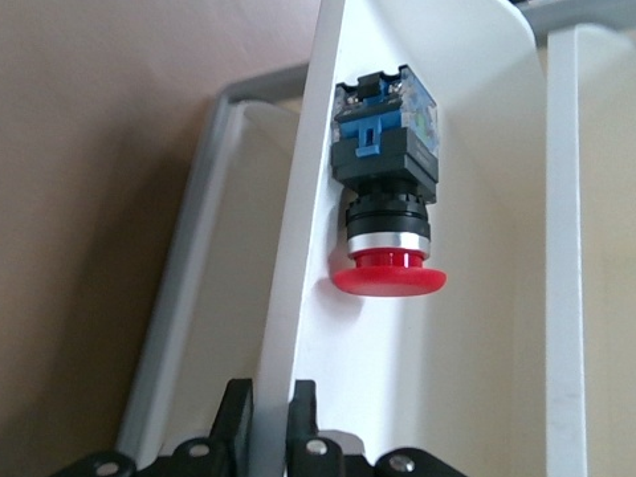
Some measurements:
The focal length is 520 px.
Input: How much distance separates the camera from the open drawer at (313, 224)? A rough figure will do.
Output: 6 in
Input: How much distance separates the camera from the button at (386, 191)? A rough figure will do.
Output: 7 in
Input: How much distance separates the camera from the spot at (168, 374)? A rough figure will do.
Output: 11 in
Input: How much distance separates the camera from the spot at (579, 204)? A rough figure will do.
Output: 8 in
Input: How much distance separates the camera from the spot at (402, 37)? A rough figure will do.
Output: 9 in
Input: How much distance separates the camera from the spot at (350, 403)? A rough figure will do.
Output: 8 in
